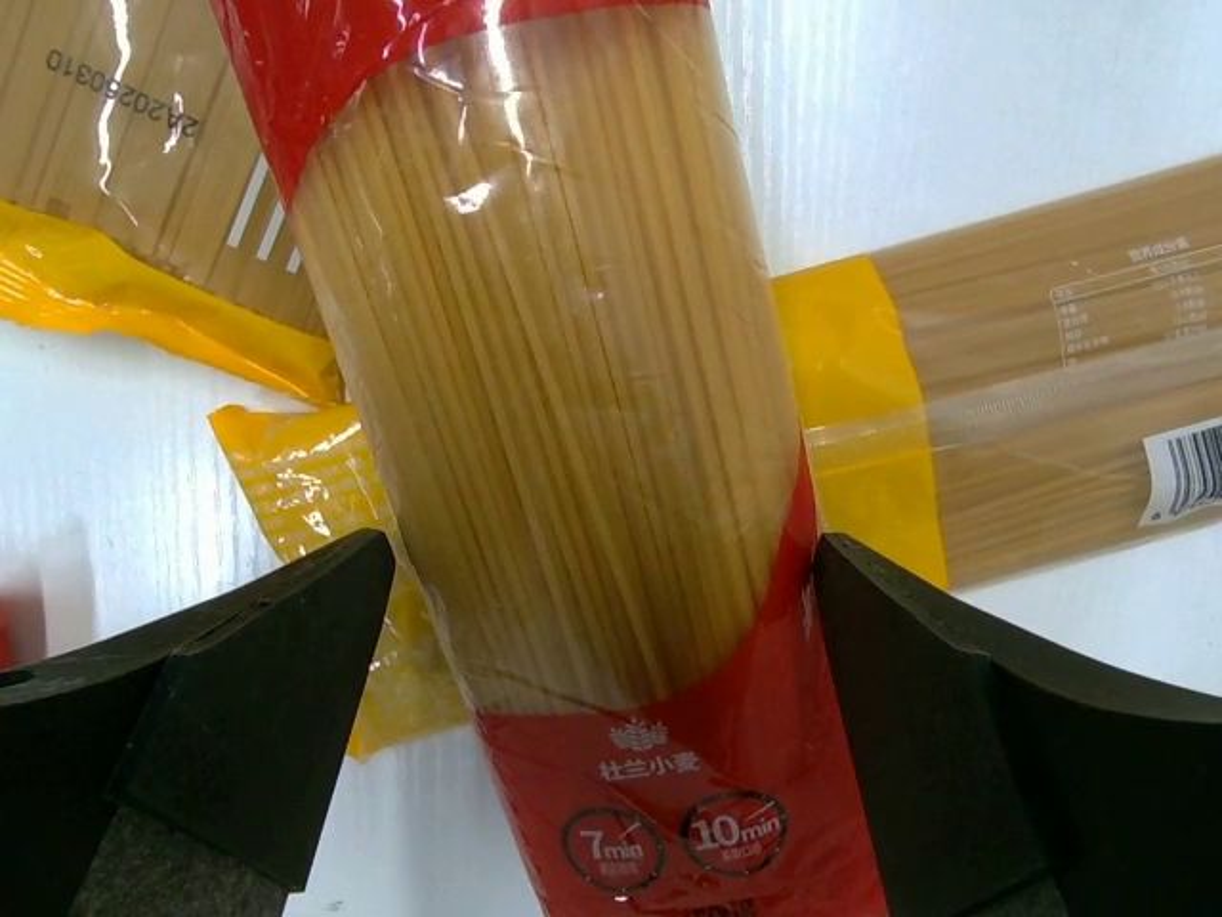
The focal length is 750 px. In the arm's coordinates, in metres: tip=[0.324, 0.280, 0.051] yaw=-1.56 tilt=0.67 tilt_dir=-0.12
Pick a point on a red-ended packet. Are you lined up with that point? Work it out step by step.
Red-ended packet: at (573, 419)
Going straight down, the gripper lands at: (598, 549)
Error right in the image: about -0.006 m
Error up in the image: about 0.030 m
Image right, in the arm's axes = (cos(yaw), sin(yaw)) = (cos(-1.56), sin(-1.56)) = (0.011, -1.000)
Image up, in the arm's axes = (-sin(yaw), cos(yaw)) = (1.000, 0.011)
Move = error right * image right + error up * image up = -0.006 * (0.011, -1.000) + 0.030 * (1.000, 0.011) = (0.030, 0.006) m
Target = tip + move = (0.324, 0.280) + (0.030, 0.006) = (0.354, 0.286) m
Length of the move = sqrt(0.030^2 + 0.006^2) = 0.031 m
Lined up (within 0.02 m)? 0.031 >= 0.02, so no
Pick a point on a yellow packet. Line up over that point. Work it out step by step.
Yellow packet: at (995, 362)
Going straight down, the gripper lands at: (598, 549)
Error right in the image: about 0.084 m
Error up in the image: about 0.036 m
Image right, in the arm's axes = (cos(yaw), sin(yaw)) = (cos(-1.56), sin(-1.56)) = (0.011, -1.000)
Image up, in the arm's axes = (-sin(yaw), cos(yaw)) = (1.000, 0.011)
Move = error right * image right + error up * image up = 0.084 * (0.011, -1.000) + 0.036 * (1.000, 0.011) = (0.037, -0.084) m
Target = tip + move = (0.324, 0.280) + (0.037, -0.084) = (0.361, 0.196) m
Length of the move = sqrt(0.037^2 + (-0.084)^2) = 0.092 m
Lined up to begin with (within 0.02 m)? 0.092 >= 0.02, so no
